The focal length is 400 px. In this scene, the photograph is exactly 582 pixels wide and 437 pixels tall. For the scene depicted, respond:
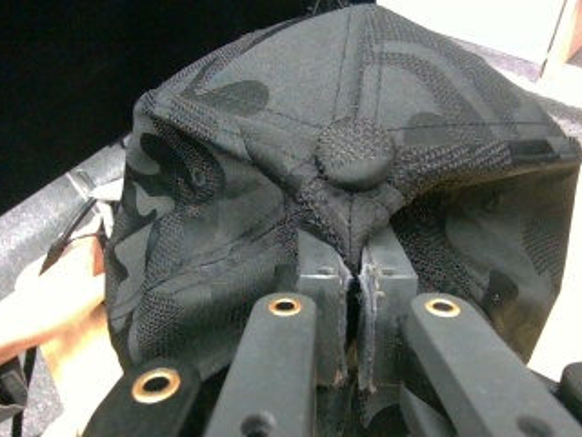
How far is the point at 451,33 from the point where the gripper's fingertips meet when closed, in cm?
164.7

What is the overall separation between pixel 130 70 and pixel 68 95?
0.22 metres

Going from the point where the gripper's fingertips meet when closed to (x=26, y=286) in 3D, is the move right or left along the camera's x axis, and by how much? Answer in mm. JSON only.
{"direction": "left", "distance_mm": 270}

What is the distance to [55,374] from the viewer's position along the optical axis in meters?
0.42

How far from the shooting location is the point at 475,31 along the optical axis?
139.9cm

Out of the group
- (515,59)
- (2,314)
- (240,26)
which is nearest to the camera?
(2,314)

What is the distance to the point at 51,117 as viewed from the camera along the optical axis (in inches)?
51.62

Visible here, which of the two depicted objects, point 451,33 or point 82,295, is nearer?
point 82,295

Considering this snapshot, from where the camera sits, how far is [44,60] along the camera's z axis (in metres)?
1.20

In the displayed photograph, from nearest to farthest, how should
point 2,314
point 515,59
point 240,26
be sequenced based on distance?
point 2,314 < point 515,59 < point 240,26

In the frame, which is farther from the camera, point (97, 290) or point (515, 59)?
point (515, 59)

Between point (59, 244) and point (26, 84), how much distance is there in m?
1.08

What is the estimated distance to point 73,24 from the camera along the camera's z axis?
1.20 m

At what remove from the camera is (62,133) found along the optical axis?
1.37 meters

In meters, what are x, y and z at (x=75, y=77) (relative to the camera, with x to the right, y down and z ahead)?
(-0.688, -0.452, 1.284)

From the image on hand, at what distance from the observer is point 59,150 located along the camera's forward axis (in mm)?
1399

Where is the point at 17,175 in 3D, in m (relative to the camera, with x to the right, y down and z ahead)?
(-0.919, -0.144, 1.356)

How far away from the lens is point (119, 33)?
1.30 meters

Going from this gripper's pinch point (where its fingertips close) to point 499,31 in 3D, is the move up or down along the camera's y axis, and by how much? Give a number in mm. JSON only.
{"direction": "up", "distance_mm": 658}

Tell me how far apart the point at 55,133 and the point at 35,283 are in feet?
3.81

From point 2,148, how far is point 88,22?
477 mm

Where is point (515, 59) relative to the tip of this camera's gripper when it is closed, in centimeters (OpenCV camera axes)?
(78.8, -57.6, 125.7)

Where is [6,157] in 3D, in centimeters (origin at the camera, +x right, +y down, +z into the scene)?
(-91.1, -19.6, 129.3)

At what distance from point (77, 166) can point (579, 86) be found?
1819 mm

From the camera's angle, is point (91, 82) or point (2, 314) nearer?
point (2, 314)

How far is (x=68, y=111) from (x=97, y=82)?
0.14 m

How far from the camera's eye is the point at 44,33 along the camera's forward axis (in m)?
1.16
